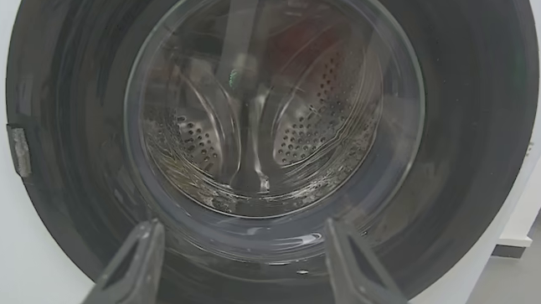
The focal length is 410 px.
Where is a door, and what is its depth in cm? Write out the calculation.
Position in the image: (473, 85)
Edge pixels: (7, 129), (531, 129)
Span in pixels = 531 - 7 = 524 px
Physical span ≈ 49.4 cm
Distance = focal length · physical span / span in pixels = 410 · 49.4 / 524 = 38.7 cm
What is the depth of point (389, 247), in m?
0.47
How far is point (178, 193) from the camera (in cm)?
49.6
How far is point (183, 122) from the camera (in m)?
0.46
